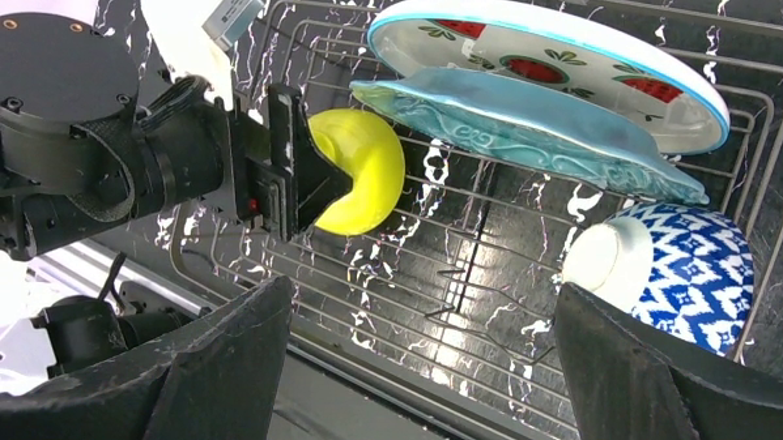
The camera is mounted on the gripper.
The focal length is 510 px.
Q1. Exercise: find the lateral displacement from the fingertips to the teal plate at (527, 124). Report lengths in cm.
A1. right: 4.3

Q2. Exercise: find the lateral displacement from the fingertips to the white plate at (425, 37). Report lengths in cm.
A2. right: 0.4

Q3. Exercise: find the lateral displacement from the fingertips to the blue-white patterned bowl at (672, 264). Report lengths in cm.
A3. right: 12.8

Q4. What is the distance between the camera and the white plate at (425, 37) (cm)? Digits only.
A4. 29.4

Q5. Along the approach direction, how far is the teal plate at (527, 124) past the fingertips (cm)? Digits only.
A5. 8.0

